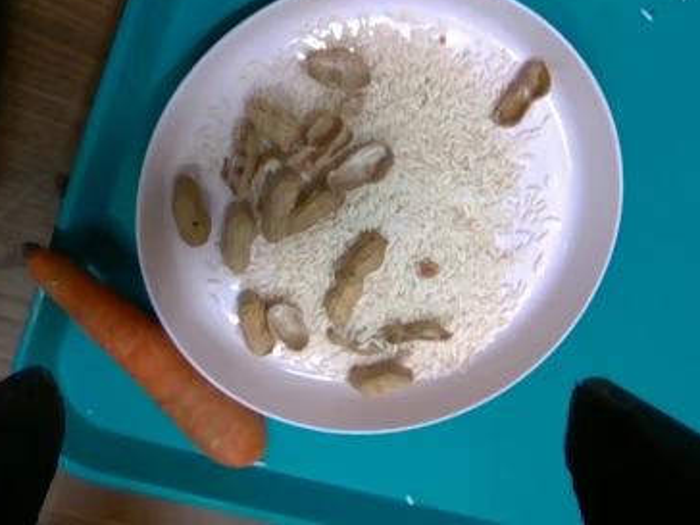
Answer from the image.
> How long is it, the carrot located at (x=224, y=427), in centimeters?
12 cm end to end.
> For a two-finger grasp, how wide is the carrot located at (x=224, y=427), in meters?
0.02 m, roughly.
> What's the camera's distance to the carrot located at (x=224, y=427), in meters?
Estimated at 0.25 m.
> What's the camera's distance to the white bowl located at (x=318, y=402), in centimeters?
Roughly 26 cm.
